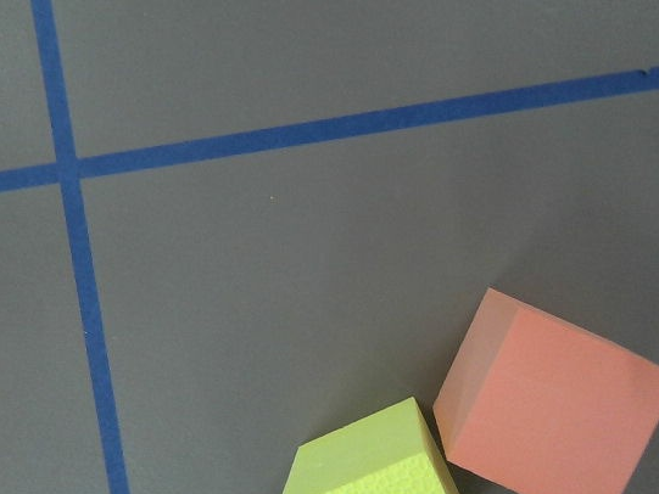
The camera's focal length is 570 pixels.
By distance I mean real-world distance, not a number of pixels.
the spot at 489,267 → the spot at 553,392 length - 2.9 inches
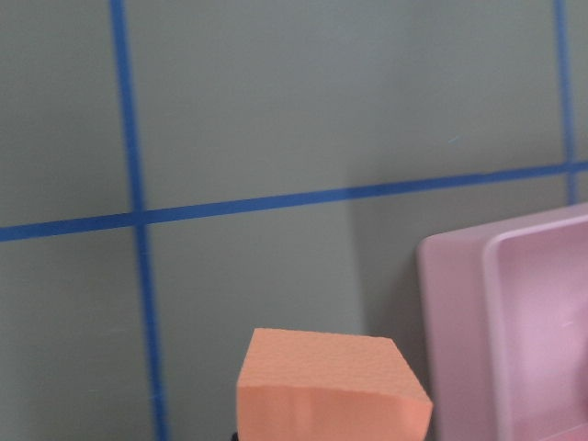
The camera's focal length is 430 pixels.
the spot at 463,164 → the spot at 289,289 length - 7.7 inches
